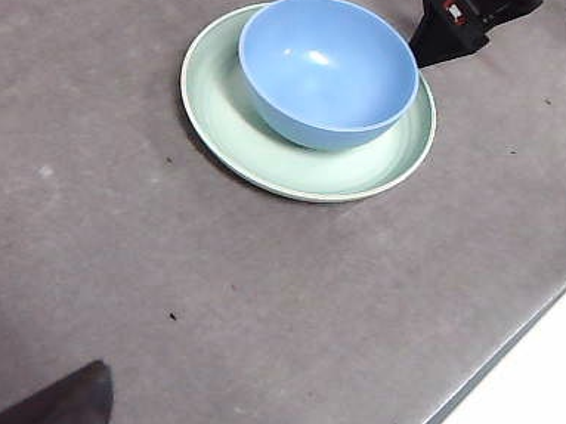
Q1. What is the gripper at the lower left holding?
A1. Nothing can be seen in the part of the gripper at the lower left.

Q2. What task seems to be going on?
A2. A robot seems to be stacking or unstacking a bowl and a plate.

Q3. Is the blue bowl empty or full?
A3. The blue bowl is empty.

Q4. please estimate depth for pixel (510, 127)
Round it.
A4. 57 centimetres.

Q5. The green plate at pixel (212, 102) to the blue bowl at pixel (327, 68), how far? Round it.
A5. 10 centimetres.

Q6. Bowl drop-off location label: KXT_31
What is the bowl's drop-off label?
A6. The bowl's drop-off label is KXT_31.

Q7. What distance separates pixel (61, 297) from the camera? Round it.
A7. 43 centimetres.

